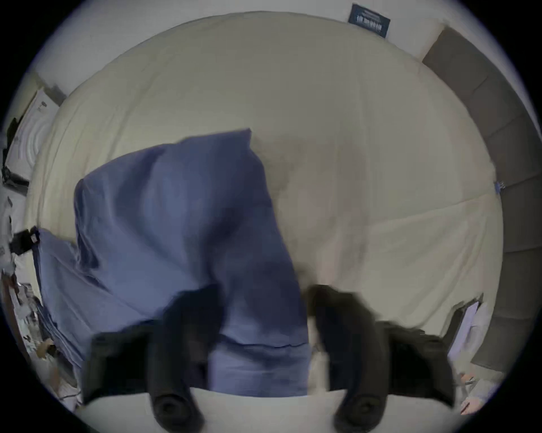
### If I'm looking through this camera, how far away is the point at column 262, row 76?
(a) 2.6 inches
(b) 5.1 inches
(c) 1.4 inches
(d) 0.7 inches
b

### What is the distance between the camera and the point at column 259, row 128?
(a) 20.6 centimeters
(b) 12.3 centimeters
b

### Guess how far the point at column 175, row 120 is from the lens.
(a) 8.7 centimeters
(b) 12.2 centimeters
b

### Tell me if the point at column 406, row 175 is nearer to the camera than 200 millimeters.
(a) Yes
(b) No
a

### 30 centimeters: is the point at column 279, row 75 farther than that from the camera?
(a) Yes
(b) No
b

